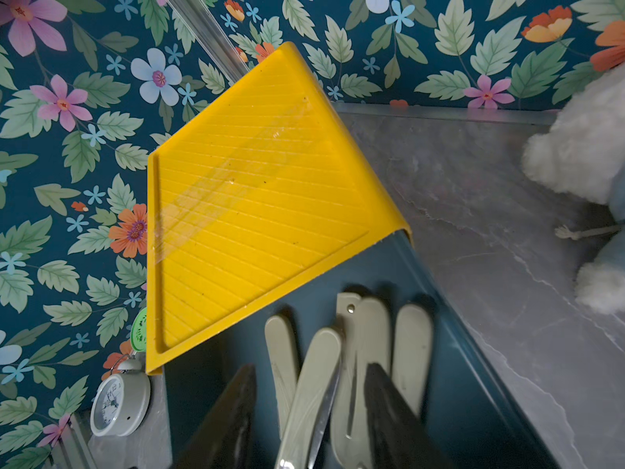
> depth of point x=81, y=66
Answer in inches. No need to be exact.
Roughly 15 in.
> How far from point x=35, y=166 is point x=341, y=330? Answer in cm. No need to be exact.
Roughly 50 cm in a straight line.
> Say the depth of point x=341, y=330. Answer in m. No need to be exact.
0.18 m from the camera.
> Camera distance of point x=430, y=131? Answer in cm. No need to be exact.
40 cm from the camera.
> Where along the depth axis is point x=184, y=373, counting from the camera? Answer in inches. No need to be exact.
Roughly 7 in from the viewpoint.
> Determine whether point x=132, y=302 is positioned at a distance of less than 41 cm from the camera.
Nope.
